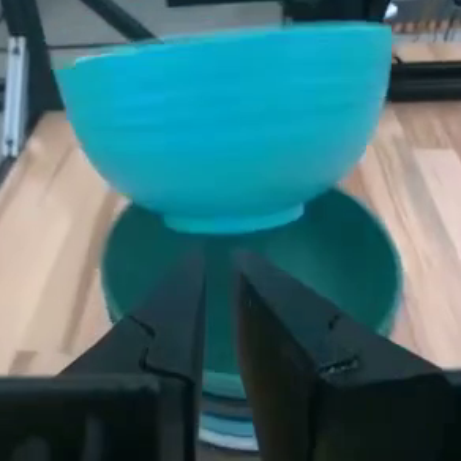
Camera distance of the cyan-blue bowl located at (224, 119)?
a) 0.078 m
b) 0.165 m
b
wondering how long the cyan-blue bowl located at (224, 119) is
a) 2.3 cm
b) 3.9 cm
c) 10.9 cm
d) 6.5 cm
c
